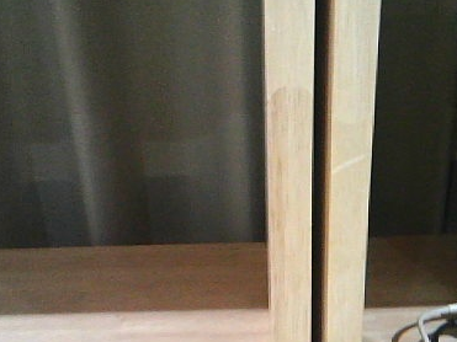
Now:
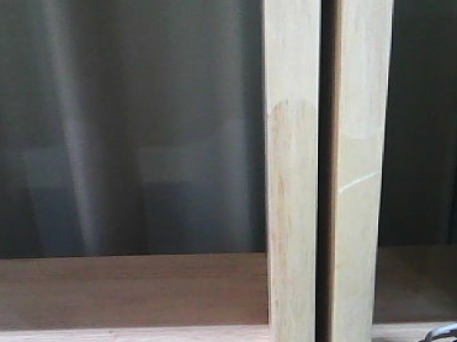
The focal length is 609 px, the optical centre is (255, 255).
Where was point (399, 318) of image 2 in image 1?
[392, 302]
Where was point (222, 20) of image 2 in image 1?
[223, 17]
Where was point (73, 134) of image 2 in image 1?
[79, 128]
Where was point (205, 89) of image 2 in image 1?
[207, 84]
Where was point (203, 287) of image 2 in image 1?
[206, 275]
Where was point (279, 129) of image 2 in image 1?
[277, 115]
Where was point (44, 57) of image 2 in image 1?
[52, 53]
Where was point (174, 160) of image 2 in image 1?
[177, 154]
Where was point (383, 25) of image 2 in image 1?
[372, 19]
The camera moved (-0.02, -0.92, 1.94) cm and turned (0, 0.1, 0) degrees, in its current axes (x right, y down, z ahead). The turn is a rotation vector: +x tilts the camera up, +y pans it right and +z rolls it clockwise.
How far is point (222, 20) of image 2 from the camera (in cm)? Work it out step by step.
In image 1: (223, 17)
Lens distortion: small
With the camera's turn undone = (223, 17) rotated by (0, -0.1, 0) degrees = (222, 17)
Shift in y = 17 - 20 = -3 px, too small to triangulate
Depth ~ 55.4 cm
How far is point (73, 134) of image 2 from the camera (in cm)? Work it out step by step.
In image 1: (79, 128)
Lens distortion: small
With the camera's turn undone = (79, 128) rotated by (0, -0.1, 0) degrees = (78, 128)
Shift in y = 128 - 134 = -6 px, too small to triangulate
Depth ~ 58.7 cm
